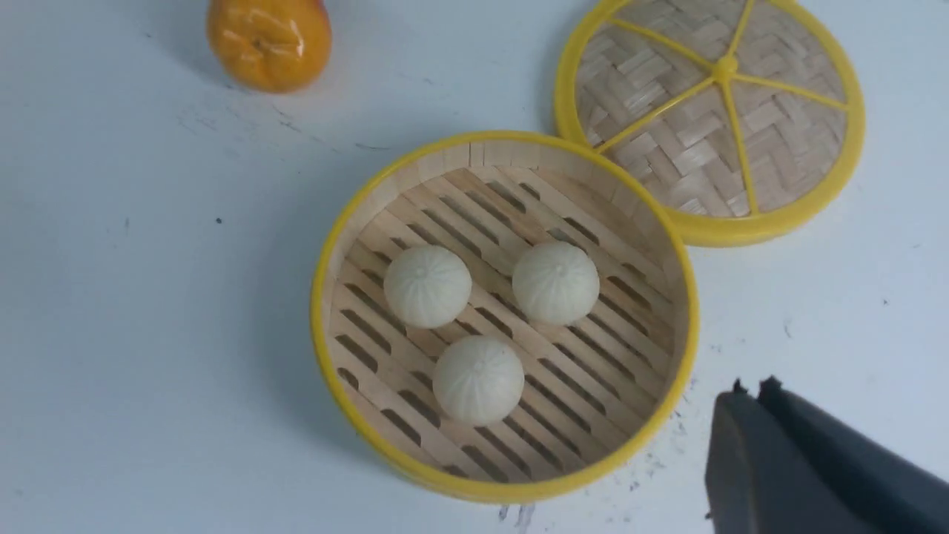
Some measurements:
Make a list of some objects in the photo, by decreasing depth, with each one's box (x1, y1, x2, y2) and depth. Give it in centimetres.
1. woven bamboo steamer lid: [555, 0, 864, 246], 45.7 cm
2. orange fruit: [206, 0, 331, 93], 44.7 cm
3. round bamboo steamer basket: [311, 131, 698, 503], 40.1 cm

